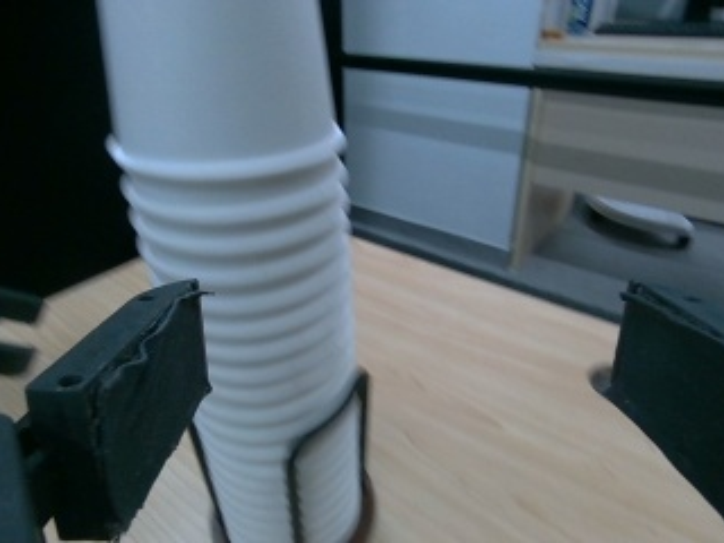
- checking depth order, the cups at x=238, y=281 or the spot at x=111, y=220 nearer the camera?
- The cups at x=238, y=281.
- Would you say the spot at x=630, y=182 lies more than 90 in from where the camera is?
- No.
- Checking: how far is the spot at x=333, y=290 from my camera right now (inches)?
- 8.1 in.
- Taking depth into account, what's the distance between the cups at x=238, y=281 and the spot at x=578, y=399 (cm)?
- 34.2 cm.
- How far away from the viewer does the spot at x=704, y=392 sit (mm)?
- 72 mm.
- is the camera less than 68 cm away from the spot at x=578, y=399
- Yes.
